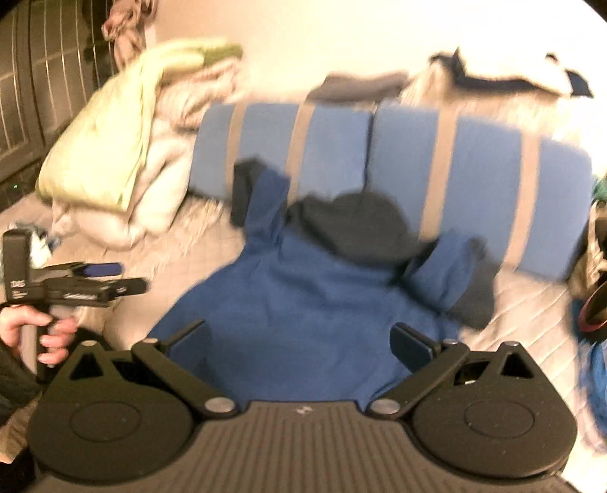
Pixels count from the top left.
How far is point (159,116) away from point (442,75) (centimeters)?
Answer:
~89.4 centimeters.
How far is point (115,188) away from point (428,56) (centimeters)?
Answer:
~101.9 centimeters.
How far is point (400,129) away from point (297,59) (centimeters)?
Answer:
~61.7 centimeters.
